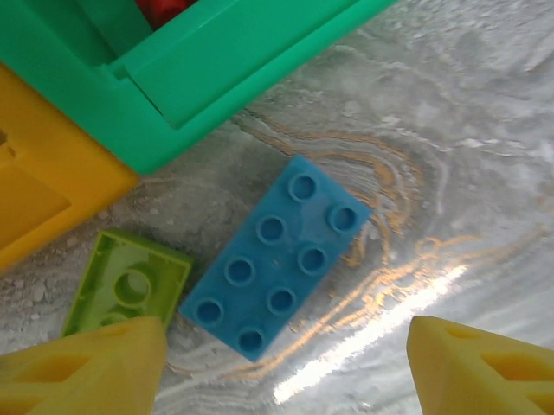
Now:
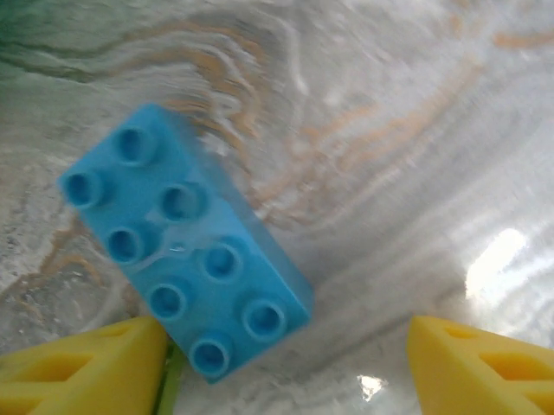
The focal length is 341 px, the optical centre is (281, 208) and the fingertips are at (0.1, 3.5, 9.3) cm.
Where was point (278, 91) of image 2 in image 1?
[424, 207]
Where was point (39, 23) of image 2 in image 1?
[266, 99]
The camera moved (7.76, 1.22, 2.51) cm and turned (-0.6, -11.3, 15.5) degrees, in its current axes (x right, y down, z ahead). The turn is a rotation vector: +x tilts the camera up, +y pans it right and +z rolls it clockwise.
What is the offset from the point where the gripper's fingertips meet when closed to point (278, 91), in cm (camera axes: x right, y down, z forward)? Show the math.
Match in image 1: (424, 207)
Lens distortion: small
Corrected for the turn = (424, 207) rotated by (0.6, 11.3, -15.5) degrees = (504, 151)
Disparity in x = 504 - 278 = 226 px
Pixels from centre = 504 - 281 = 223 px
Depth = (focal length * move right - pixels from centre * move ahead) / disparity = (341 * 7.76 - 223 * 2.51) / 226 = (2646.16 - 559.73) / 226 = 2086.43 / 226 = 9.2 cm
Right of the camera = (x - centre x) * depth / focal length = (278 - 281) * 9.2 / 341 = -0.1 cm
Down from the camera = (y - centre y) * depth / focal length = (91 - 208) * 9.2 / 341 = -3.2 cm
Offset = (right, down, depth) - fingertips = (-0.1, -3.2, 9.2) - (0.1, 3.5, 9.3) = (-0.2, -6.7, -0.1) cm
Is that point where the fingertips would close? no
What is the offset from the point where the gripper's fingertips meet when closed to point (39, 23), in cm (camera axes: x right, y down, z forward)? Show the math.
Match in image 1: (266, 99)
Lens distortion: small
Corrected for the turn = (266, 99) rotated by (0.6, 11.3, -15.5) degrees = (303, 94)
Disparity in x = 303 - 39 = 264 px
Pixels from centre = 303 - 281 = 22 px
Depth = (focal length * move right - pixels from centre * move ahead) / disparity = (341 * 7.76 - 22 * 2.51) / 264 = (2646.16 - 55.22) / 264 = 2590.94 / 264 = 9.8 cm
Right of the camera: about -7.1 cm
Down from the camera: about -5.4 cm
Offset = (right, down, depth) - fingertips = (-7.1, -5.4, 9.8) - (0.1, 3.5, 9.3) = (-7.2, -8.9, 0.5) cm
Is that point where the fingertips would close? no
